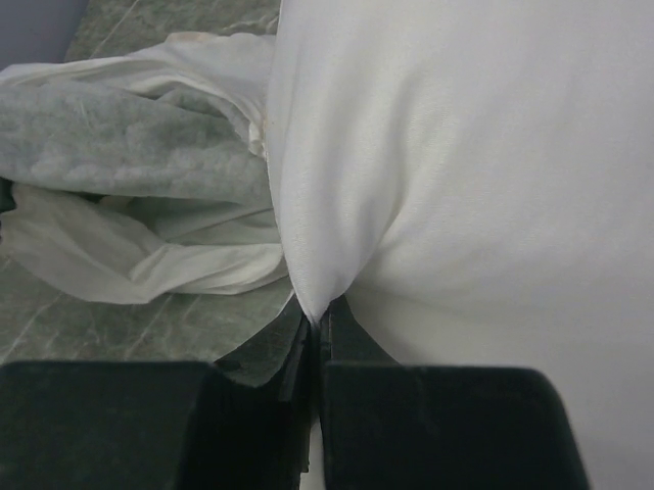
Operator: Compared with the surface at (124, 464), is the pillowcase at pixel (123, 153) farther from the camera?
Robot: Yep.
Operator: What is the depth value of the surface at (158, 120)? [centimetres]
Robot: 36
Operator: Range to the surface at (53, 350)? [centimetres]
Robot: 49
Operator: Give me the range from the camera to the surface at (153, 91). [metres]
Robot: 0.37
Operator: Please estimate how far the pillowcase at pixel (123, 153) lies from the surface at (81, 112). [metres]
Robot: 0.05
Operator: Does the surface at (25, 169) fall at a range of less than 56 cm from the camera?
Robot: Yep.
